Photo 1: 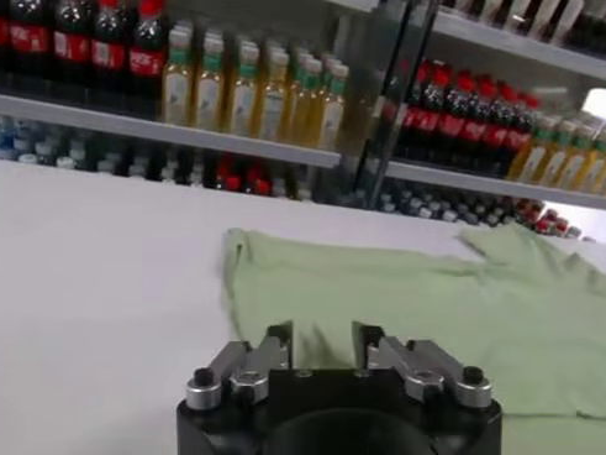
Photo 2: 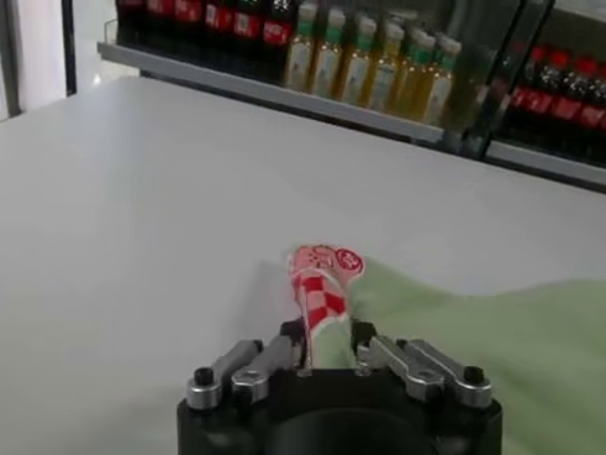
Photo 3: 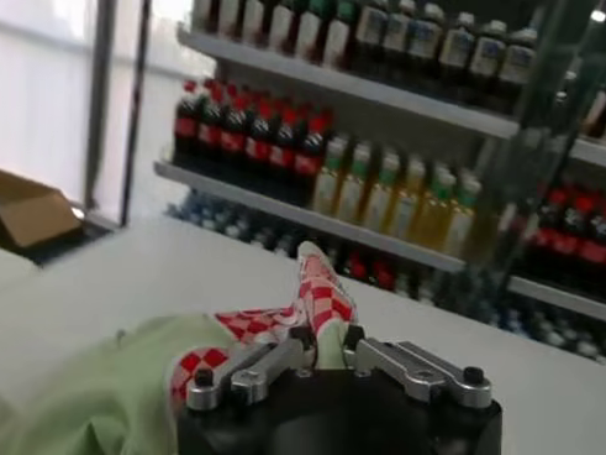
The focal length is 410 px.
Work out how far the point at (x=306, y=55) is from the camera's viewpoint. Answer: about 104.1 cm
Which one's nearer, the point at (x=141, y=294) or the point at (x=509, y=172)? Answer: the point at (x=141, y=294)
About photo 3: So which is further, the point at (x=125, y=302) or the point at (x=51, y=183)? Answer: the point at (x=51, y=183)
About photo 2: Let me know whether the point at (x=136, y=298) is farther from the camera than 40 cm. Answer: no
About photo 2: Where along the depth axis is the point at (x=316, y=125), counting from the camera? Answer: about 57.6 cm
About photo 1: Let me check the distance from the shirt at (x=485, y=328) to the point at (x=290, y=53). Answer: about 81.9 cm
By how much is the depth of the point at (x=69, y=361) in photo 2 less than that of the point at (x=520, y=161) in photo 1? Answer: 99.5 cm
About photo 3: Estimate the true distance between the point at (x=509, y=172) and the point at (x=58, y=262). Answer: about 93.2 cm
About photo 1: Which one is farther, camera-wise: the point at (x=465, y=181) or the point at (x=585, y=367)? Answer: the point at (x=465, y=181)
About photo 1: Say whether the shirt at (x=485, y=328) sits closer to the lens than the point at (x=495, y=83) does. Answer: yes
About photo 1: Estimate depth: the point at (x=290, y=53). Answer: about 99.3 cm
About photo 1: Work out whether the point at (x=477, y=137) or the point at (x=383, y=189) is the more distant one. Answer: the point at (x=383, y=189)
